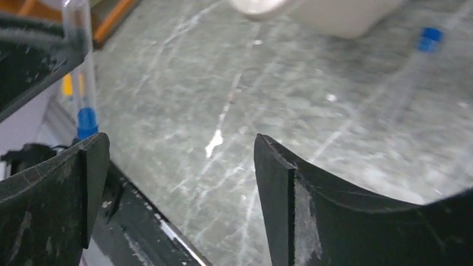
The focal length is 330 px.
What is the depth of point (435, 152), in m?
0.246
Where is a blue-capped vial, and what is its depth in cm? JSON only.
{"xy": [413, 72], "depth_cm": 26.5}
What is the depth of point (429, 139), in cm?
25.0
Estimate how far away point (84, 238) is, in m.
0.120
